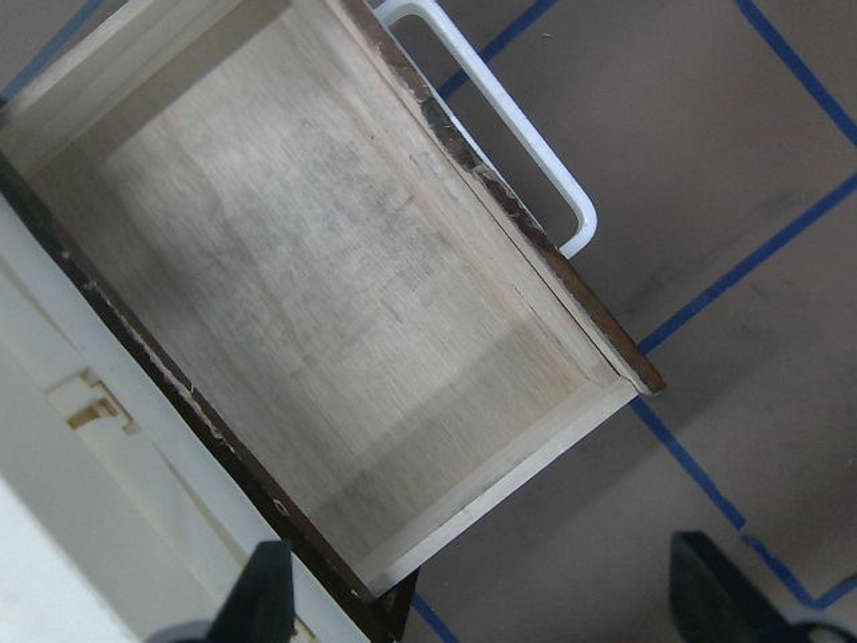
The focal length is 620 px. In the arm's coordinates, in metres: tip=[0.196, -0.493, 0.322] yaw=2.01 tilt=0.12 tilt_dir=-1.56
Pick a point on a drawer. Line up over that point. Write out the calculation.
Drawer: pixel (245, 174)
Spot straight below the gripper: (491, 405)
Error right in the image ≈ -0.143 m
Error up in the image ≈ 0.137 m
Image right, in the arm's axes = (cos(yaw), sin(yaw)) = (cos(2.01), sin(2.01)) = (-0.425, 0.905)
Image up, in the arm's axes = (-sin(yaw), cos(yaw)) = (-0.905, -0.425)
Move = error right * image right + error up * image up = -0.143 * (-0.425, 0.905) + 0.137 * (-0.905, -0.425) = (-0.063, -0.188) m
Goal = tip + move = (0.196, -0.493) + (-0.063, -0.188) = (0.133, -0.681) m
Distance to move = sqrt((-0.063)^2 + (-0.188)^2) = 0.198 m
Lined up to begin with (within 0.02 m)? 0.198 >= 0.02, so no
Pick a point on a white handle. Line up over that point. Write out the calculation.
White handle: pixel (472, 66)
Spot straight below the gripper: (491, 405)
Error right in the image ≈ -0.009 m
Error up in the image ≈ 0.186 m
Image right, in the arm's axes = (cos(yaw), sin(yaw)) = (cos(2.01), sin(2.01)) = (-0.425, 0.905)
Image up, in the arm's axes = (-sin(yaw), cos(yaw)) = (-0.905, -0.425)
Move = error right * image right + error up * image up = -0.009 * (-0.425, 0.905) + 0.186 * (-0.905, -0.425) = (-0.165, -0.087) m
Goal = tip + move = (0.196, -0.493) + (-0.165, -0.087) = (0.031, -0.580) m
Distance to move = sqrt((-0.165)^2 + (-0.087)^2) = 0.187 m
Lined up to begin with (within 0.02 m)? 0.187 >= 0.02, so no
